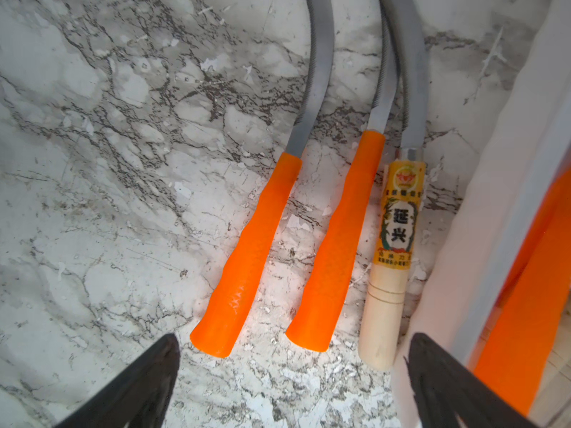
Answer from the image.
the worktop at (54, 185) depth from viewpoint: 0.192 meters
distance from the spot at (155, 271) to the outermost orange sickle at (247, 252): 0.082 meters
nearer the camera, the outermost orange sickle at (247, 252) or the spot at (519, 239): The spot at (519, 239)
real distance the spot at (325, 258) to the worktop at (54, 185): 0.219 meters
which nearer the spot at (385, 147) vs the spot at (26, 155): The spot at (385, 147)
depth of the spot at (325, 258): 0.162 meters
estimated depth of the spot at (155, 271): 0.191 meters
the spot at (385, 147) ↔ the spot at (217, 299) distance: 0.154 meters
